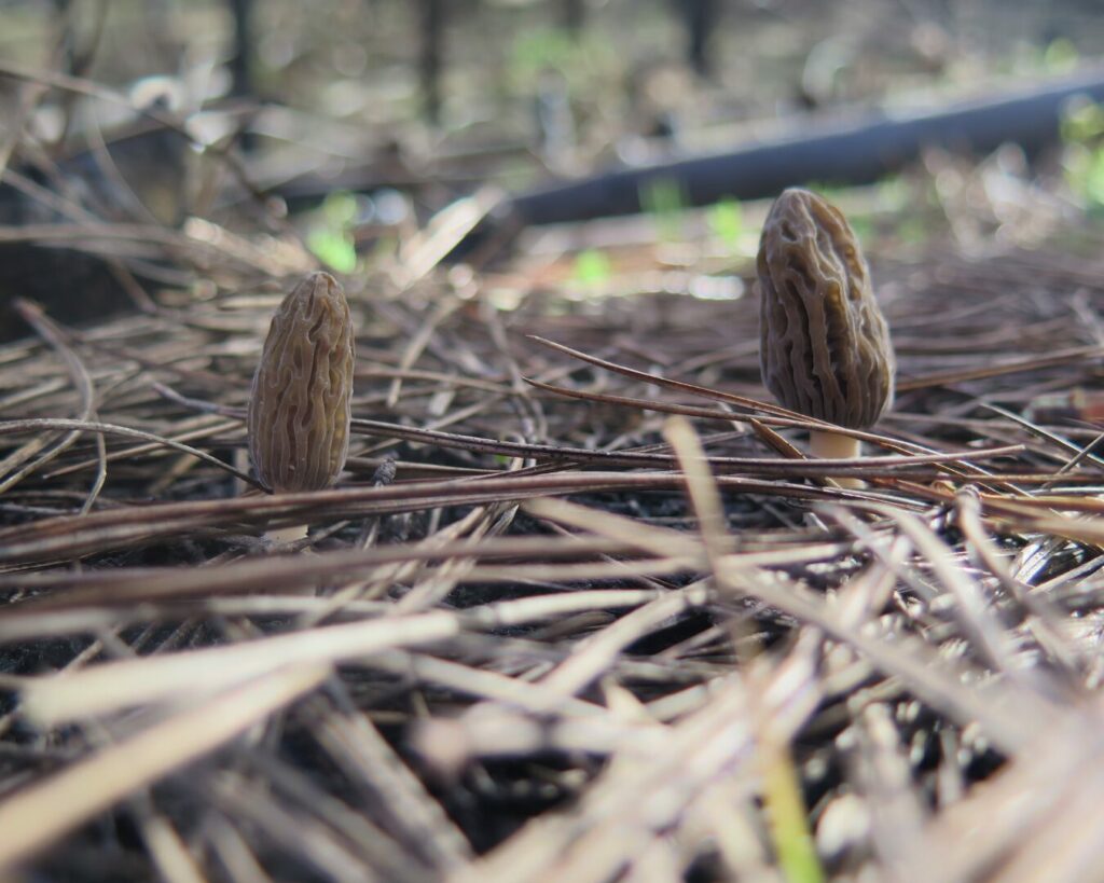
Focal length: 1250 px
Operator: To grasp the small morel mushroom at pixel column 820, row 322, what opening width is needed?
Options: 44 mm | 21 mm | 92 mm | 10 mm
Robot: 21 mm
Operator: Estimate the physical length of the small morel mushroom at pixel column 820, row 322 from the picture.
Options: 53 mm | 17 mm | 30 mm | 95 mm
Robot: 53 mm
